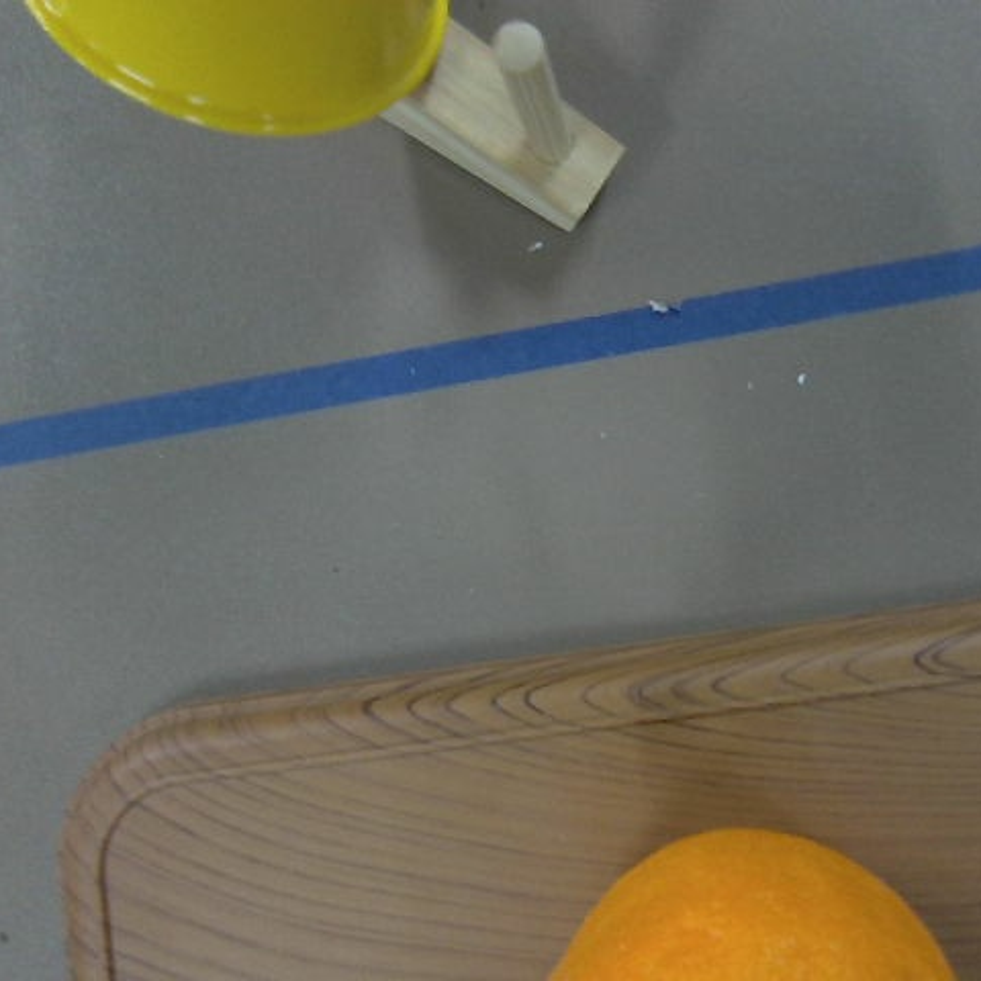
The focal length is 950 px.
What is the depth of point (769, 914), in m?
0.153
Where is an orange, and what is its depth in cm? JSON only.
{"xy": [740, 904], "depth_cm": 15.6}
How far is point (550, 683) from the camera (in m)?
0.199
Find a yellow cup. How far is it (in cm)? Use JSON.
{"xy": [246, 66], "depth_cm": 15.5}
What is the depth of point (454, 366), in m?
0.217
